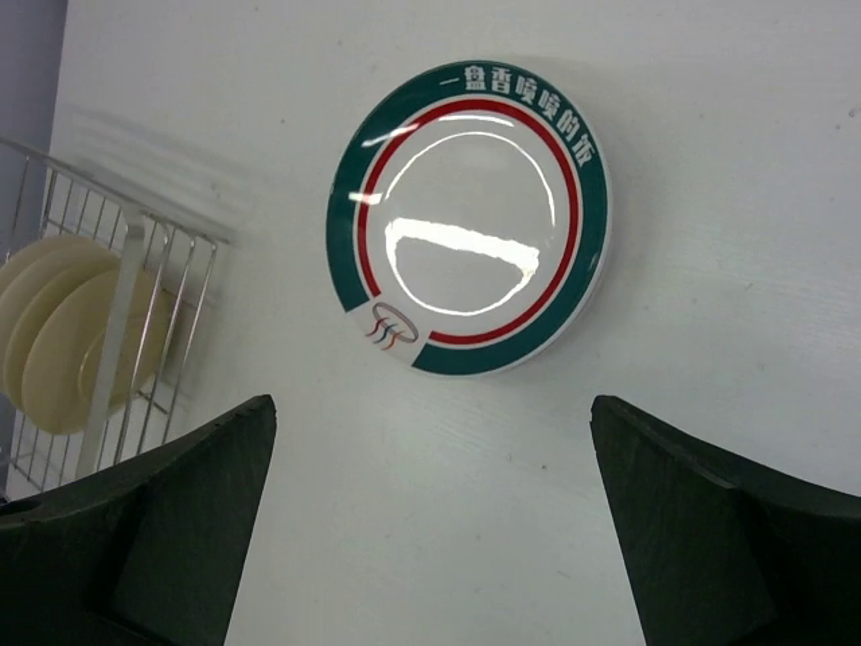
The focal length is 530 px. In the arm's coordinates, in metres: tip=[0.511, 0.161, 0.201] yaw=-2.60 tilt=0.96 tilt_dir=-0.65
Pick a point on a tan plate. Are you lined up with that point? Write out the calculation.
Tan plate: at (67, 349)
Where the gripper would land if it went straight down: (588, 368)
Gap right in the image: about -0.349 m
Gap up in the image: about 0.015 m
Image right, in the arm's axes = (cos(yaw), sin(yaw)) = (cos(-2.60), sin(-2.60)) = (-0.857, -0.516)
Image up, in the arm's axes = (-sin(yaw), cos(yaw)) = (0.516, -0.857)
Move = gap right * image right + gap up * image up = -0.349 * (-0.857, -0.516) + 0.015 * (0.516, -0.857) = (0.307, 0.167) m
Target = tip + move = (0.511, 0.161) + (0.307, 0.167) = (0.818, 0.328) m
Length of the move = sqrt(0.307^2 + 0.167^2) = 0.349 m
Lined up (within 0.02 m)? 0.349 >= 0.02, so no
